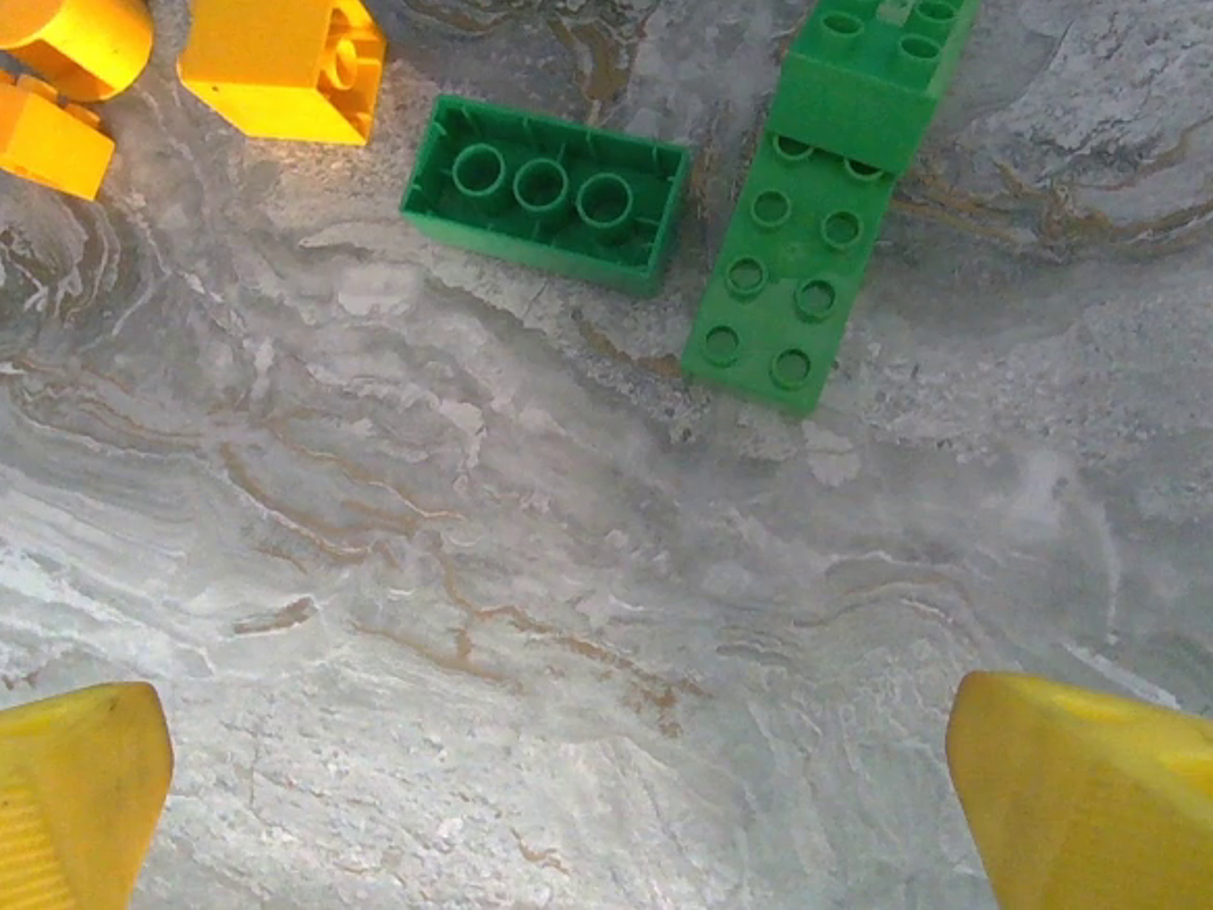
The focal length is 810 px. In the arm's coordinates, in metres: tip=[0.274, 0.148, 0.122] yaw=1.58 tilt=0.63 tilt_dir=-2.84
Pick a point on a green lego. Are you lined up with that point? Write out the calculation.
Green lego: pixel (563, 198)
Spot straight below the gripper: (651, 626)
Gap right in the image ≈ -0.013 m
Gap up in the image ≈ 0.100 m
Image right, in the arm's axes = (cos(yaw), sin(yaw)) = (cos(1.58), sin(1.58)) = (-0.009, 1.000)
Image up, in the arm's axes = (-sin(yaw), cos(yaw)) = (-1.000, -0.009)
Move = gap right × image right + gap up × image up = -0.013 × (-0.009, 1.000) + 0.100 × (-1.000, -0.009) = (-0.100, -0.014) m
Goal = tip + move = (0.274, 0.148) + (-0.100, -0.014) = (0.174, 0.134) m
Length of the move = √((-0.100)² + (-0.014)²) = 0.101 m
Lined up (within 0.02 m)? 0.101 ≥ 0.02, so no
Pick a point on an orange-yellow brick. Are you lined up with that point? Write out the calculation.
Orange-yellow brick: pixel (283, 57)
Spot straight below the gripper: (651, 626)
Gap right in the image ≈ -0.080 m
Gap up in the image ≈ 0.140 m
Image right, in the arm's axes = (cos(yaw), sin(yaw)) = (cos(1.58), sin(1.58)) = (-0.009, 1.000)
Image up, in the arm's axes = (-sin(yaw), cos(yaw)) = (-1.000, -0.009)
Move = gap right × image right + gap up × image up = -0.080 × (-0.009, 1.000) + 0.140 × (-1.000, -0.009) = (-0.139, -0.081) m
Goal = tip + move = (0.274, 0.148) + (-0.139, -0.081) = (0.135, 0.067) m
Length of the move = √((-0.139)² + (-0.081)²) = 0.161 m
Lined up (within 0.02 m)? 0.161 ≥ 0.02, so no
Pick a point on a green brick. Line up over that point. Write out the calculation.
Green brick: pixel (809, 215)
Spot straight below the gripper: (651, 626)
Gap right in the image ≈ 0.042 m
Gap up in the image ≈ 0.092 m
Image right, in the arm's axes = (cos(yaw), sin(yaw)) = (cos(1.58), sin(1.58)) = (-0.009, 1.000)
Image up, in the arm's axes = (-sin(yaw), cos(yaw)) = (-1.000, -0.009)
Move = gap right × image right + gap up × image up = 0.042 × (-0.009, 1.000) + 0.092 × (-1.000, -0.009) = (-0.092, 0.041) m
Goal = tip + move = (0.274, 0.148) + (-0.092, 0.041) = (0.182, 0.189) m
Length of the move = √((-0.092)² + 0.041²) = 0.101 m
Lined up before the move (within 0.02 m)? 0.101 ≥ 0.02, so no
